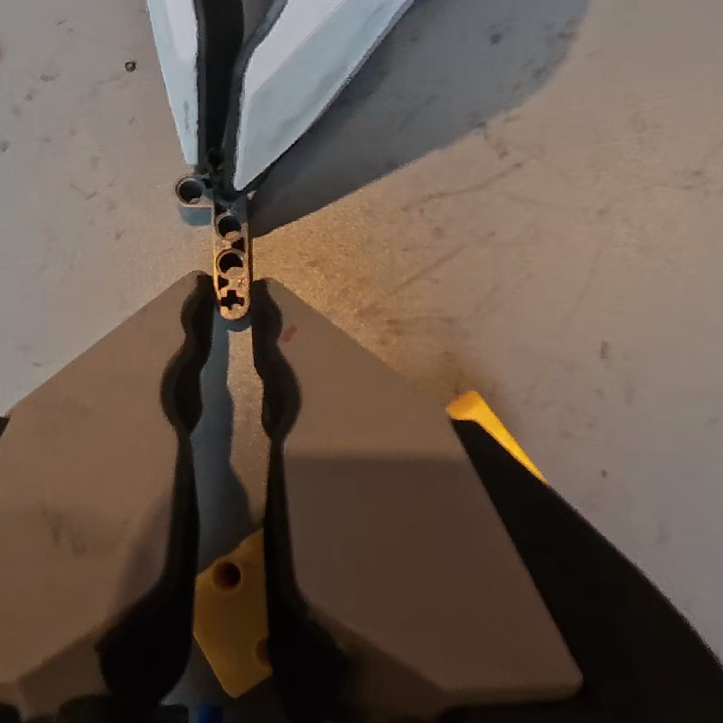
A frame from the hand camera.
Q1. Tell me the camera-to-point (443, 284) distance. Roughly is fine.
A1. Looks like 16 cm.

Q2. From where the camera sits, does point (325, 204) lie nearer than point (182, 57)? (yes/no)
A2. No.

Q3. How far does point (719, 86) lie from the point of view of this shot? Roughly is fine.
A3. Estimated at 16 cm.

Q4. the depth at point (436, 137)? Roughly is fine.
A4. Looks like 16 cm.

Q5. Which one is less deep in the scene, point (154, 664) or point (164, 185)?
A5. Should be point (154, 664).

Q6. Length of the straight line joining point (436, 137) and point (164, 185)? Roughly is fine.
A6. Just about 6 cm.

